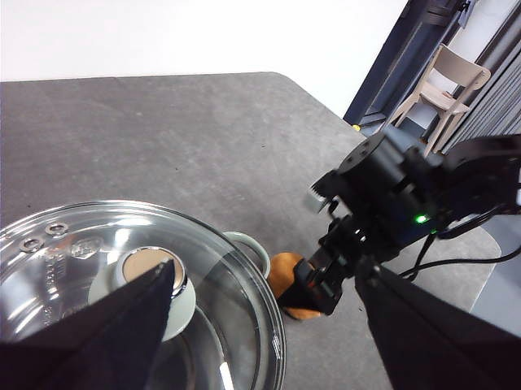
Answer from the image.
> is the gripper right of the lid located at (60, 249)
Yes.
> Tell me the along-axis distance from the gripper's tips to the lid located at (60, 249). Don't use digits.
Six inches.
